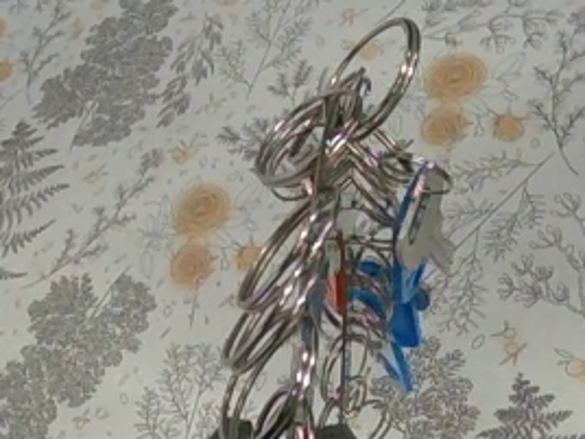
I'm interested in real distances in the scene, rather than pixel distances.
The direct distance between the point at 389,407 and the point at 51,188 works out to 299 millimetres.
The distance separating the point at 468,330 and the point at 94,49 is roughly 383 millimetres.
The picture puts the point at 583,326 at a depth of 433 millimetres.
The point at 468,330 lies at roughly 450 millimetres from the camera.
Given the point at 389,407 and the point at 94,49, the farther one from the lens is the point at 94,49.
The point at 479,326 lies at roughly 450 millimetres from the camera.
